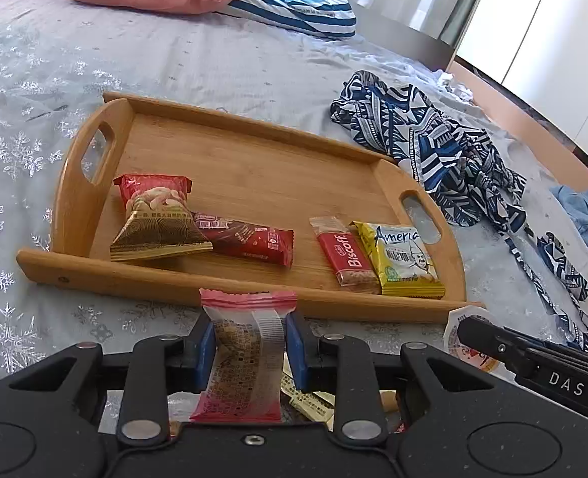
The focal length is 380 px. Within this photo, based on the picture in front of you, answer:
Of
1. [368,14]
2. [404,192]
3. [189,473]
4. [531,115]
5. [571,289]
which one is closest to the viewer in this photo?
[189,473]

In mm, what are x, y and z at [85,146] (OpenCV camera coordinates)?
(-164, -73, 258)

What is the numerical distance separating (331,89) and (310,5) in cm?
59.4

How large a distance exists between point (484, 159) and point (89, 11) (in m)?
0.928

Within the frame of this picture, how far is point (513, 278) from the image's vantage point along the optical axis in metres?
0.432

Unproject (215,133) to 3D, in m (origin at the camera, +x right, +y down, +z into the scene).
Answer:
(-0.086, -0.118, 0.401)

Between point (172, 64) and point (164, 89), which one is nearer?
point (164, 89)

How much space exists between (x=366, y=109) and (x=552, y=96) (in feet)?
3.035

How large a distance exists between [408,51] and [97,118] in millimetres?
1718

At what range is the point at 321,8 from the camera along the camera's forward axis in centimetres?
109.5

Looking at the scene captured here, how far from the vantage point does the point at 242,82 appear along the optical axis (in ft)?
1.909

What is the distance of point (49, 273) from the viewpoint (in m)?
0.193

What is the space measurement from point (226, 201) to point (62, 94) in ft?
0.823

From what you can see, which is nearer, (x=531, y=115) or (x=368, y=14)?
(x=531, y=115)

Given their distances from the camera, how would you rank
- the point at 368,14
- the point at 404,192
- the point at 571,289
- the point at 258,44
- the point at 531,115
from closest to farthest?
the point at 404,192 < the point at 571,289 < the point at 258,44 < the point at 531,115 < the point at 368,14

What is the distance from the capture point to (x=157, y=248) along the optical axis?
0.226m

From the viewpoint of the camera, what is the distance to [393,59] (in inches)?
50.07

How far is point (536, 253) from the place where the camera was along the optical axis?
50.5 centimetres

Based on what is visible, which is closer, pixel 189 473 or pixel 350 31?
pixel 189 473

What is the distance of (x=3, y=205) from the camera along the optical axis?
0.723 feet

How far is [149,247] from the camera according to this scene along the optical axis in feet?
0.739

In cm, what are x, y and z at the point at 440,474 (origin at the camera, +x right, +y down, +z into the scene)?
(2.5, 3.8, 4.8)

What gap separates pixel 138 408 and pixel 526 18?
1587mm
